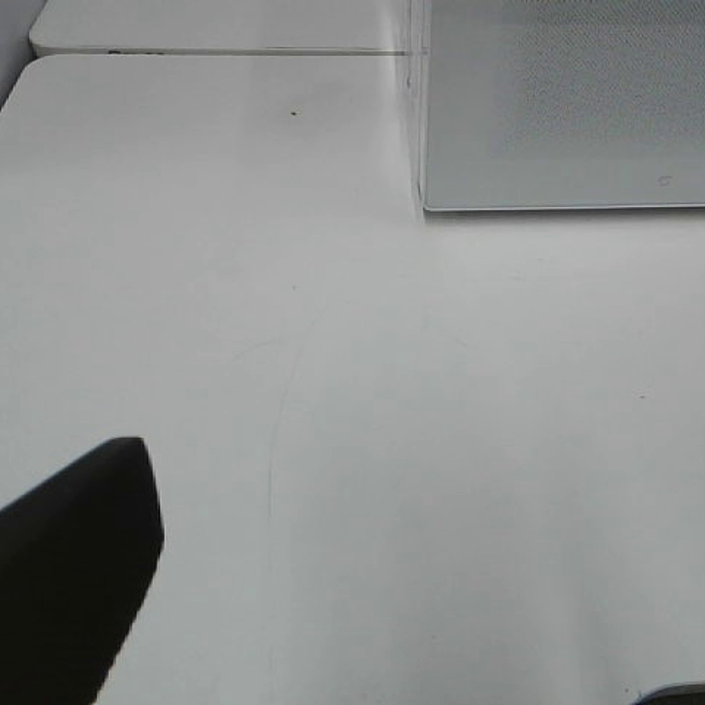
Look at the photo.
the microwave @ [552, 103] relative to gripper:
right: 0.08 m / up: 0.04 m / forward: 0.40 m
